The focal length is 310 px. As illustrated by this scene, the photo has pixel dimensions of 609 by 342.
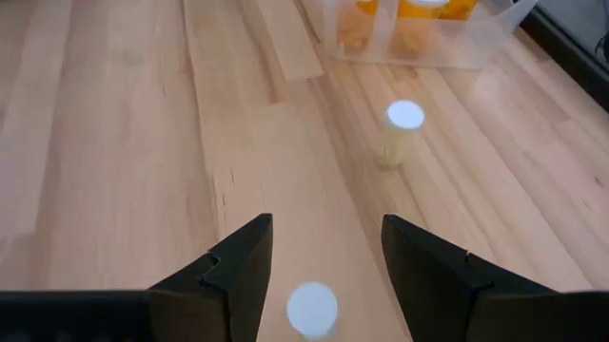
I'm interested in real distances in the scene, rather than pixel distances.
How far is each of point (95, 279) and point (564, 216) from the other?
1.221 feet

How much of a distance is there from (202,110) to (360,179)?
0.170m

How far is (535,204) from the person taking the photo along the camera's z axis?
254mm

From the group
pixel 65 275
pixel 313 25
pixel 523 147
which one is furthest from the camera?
pixel 313 25

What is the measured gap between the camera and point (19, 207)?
0.840ft

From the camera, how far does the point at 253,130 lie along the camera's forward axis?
29.5cm

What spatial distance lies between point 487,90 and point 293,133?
0.210 m

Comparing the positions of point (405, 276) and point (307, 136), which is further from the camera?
point (307, 136)

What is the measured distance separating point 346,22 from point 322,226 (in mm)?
205

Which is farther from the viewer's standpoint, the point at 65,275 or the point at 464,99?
the point at 464,99

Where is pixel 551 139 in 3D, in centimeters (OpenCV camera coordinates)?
(23.6, -3.1, 28.8)

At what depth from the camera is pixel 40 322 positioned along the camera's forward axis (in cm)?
3.4

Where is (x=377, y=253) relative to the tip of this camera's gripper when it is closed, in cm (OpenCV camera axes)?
(4.7, 4.4, 12.6)

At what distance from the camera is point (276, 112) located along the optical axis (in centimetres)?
30.6

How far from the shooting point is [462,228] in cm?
24.5

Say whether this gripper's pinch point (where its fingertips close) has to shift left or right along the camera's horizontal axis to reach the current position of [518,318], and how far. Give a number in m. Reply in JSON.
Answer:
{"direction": "right", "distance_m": 0.024}

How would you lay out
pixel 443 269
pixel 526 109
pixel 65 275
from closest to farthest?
pixel 443 269
pixel 65 275
pixel 526 109

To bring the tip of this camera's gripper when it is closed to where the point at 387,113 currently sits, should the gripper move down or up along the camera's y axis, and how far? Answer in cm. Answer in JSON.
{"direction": "up", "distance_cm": 6.2}

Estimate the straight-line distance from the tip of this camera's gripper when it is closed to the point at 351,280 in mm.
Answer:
134

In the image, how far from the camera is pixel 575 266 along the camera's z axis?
0.229 m

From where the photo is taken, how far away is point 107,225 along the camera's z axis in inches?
9.74

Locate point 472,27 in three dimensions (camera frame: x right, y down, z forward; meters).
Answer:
(0.164, -0.140, 0.293)

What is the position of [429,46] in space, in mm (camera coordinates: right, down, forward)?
(131, -130, 314)

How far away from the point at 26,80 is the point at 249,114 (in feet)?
0.833

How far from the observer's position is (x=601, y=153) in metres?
0.280

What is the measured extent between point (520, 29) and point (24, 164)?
0.551 metres
